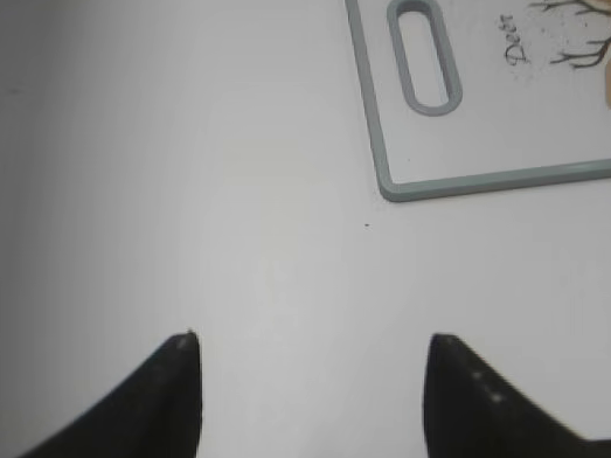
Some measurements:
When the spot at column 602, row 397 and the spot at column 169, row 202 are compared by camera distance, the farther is the spot at column 169, row 202.
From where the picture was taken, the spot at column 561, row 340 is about 0.330 m away.
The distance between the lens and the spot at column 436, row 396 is 0.109 m.
